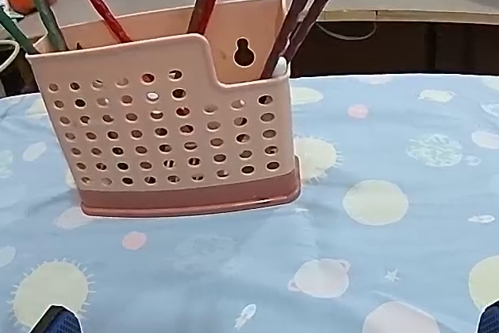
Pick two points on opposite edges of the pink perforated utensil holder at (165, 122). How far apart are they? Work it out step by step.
Actual size ≈ 15.9 cm
Opposite edges: (154, 11), (181, 214)
Apparent size = √((181 - 154)² + (214 - 11)²) = 205 px
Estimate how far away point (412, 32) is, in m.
0.776
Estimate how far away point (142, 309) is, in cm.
31.1
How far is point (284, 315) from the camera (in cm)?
30.0
